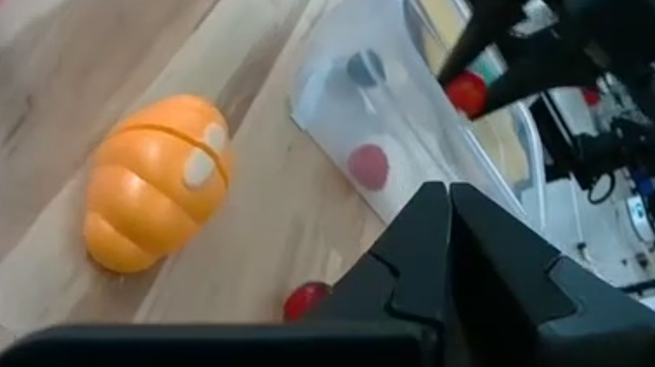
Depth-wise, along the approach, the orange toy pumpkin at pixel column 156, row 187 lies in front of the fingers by 7 centimetres.
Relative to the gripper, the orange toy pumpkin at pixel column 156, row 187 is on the left.
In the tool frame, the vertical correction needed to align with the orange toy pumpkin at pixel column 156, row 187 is 3 centimetres down.
